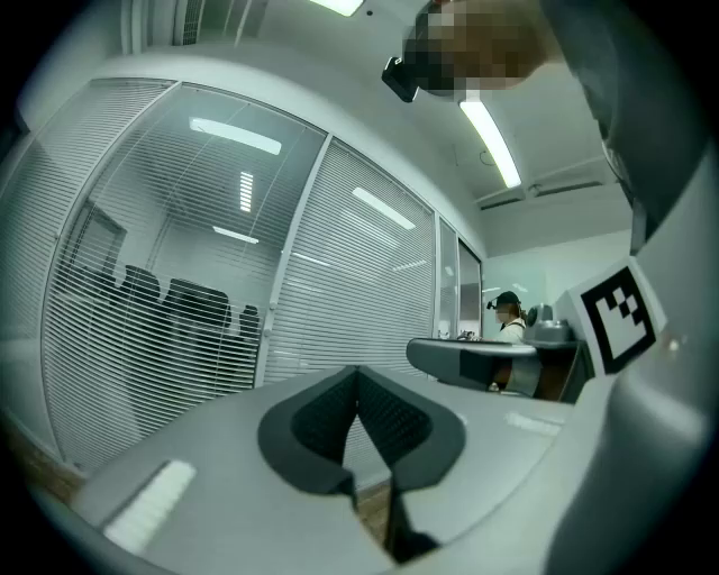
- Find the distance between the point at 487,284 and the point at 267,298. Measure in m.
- 2.694 m
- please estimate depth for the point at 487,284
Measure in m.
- 2.147 m
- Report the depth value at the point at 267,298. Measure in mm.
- 636 mm
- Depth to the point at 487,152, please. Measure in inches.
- 71.3 in
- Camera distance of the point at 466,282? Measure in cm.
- 190.4 cm
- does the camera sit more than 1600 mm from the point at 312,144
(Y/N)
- N
